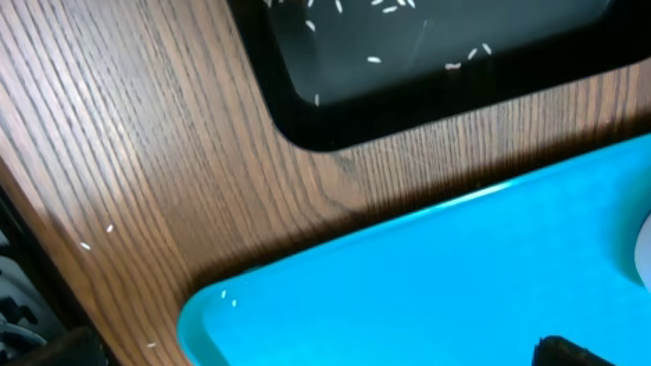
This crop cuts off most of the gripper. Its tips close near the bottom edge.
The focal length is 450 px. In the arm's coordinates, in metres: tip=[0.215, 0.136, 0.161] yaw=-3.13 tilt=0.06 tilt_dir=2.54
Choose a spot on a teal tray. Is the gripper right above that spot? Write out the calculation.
Teal tray: at (362, 343)
Where the gripper would land: (304, 114)
Offset right in the picture ≈ 0.042 m
Offset up in the picture ≈ -0.176 m
Picture right, in the arm's axes = (cos(yaw), sin(yaw)) = (cos(-3.13), sin(-3.13)) = (-1.000, -0.012)
Picture up, in the arm's axes = (-sin(yaw), cos(yaw)) = (0.012, -1.000)
Move = offset right * picture right + offset up * picture up = 0.042 * (-1.000, -0.012) + (-0.176) * (0.012, -1.000) = (-0.044, 0.175) m
New position = tip + move = (0.215, 0.136) + (-0.044, 0.175) = (0.171, 0.311) m
Distance to move = sqrt((-0.044)^2 + 0.175^2) = 0.180 m
Lined up (within 0.02 m)? 0.180 >= 0.02, so no
